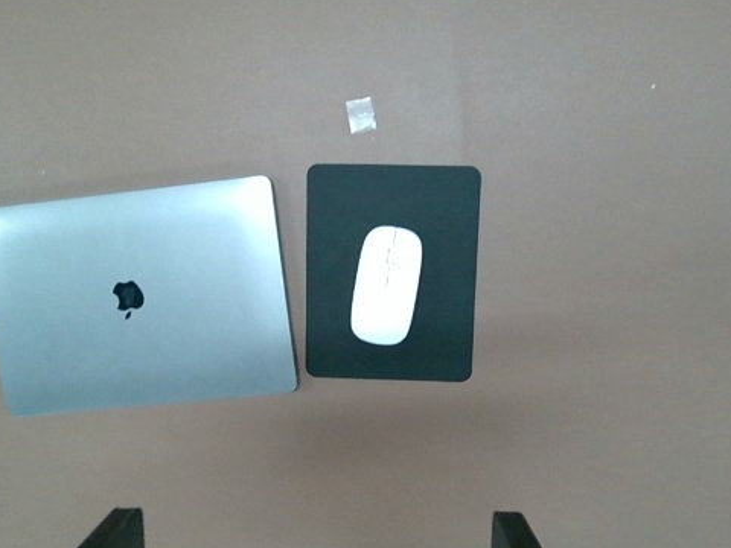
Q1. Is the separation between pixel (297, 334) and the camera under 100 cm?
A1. yes

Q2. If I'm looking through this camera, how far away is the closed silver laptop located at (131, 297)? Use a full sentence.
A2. From the lens, the closed silver laptop located at (131, 297) is about 56.8 cm away.

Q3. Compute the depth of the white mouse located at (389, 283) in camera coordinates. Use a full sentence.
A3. In this image, the depth of the white mouse located at (389, 283) is roughly 56.6 cm.

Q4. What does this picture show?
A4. A closed silver laptop lies on a brownish surface next to a white computer mouse on a dark mouse pad, with a small shiny square piece nearby.

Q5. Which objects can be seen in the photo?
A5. Laptop, mouse, mouse pad, small shiny square, gripper tips

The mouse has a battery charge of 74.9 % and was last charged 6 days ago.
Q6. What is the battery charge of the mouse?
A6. 74.9 %

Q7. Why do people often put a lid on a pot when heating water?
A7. A lid traps heat so the water boils faster.

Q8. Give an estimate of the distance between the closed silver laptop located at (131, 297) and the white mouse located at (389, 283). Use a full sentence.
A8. Taking depth into account, the closed silver laptop located at (131, 297) and the white mouse located at (389, 283) are 25.0 cm apart.

